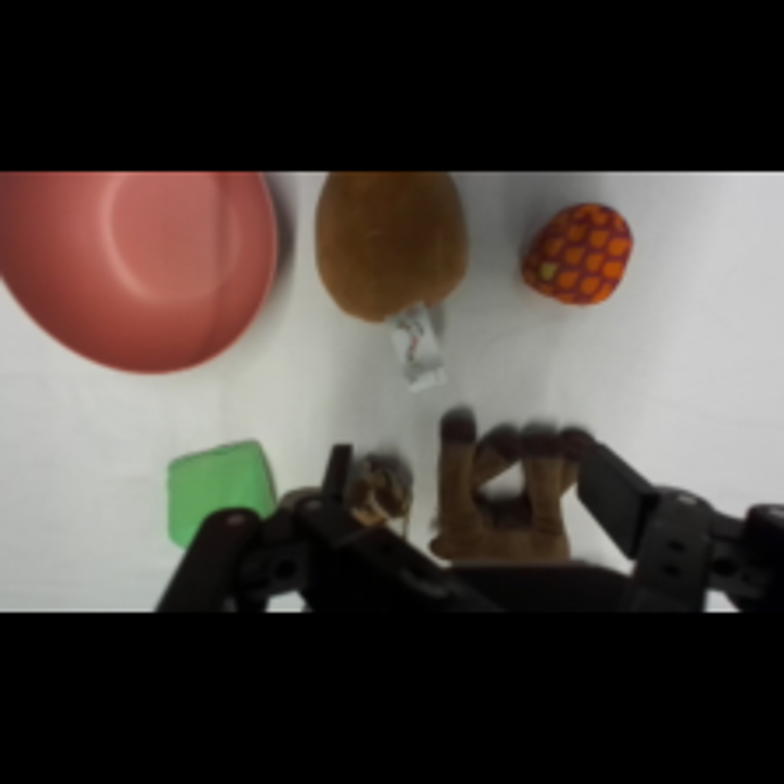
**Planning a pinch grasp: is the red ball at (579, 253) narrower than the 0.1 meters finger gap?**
yes

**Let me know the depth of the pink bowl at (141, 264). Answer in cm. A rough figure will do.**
It's about 31 centimeters away.

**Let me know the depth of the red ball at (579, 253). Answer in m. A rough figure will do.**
I'd estimate 0.26 meters.

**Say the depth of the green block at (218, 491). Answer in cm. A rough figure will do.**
I'd estimate 35 centimeters.

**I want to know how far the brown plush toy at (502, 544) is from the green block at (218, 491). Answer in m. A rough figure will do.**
roughly 0.23 meters

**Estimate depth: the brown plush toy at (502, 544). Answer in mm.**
342 millimeters from the camera.

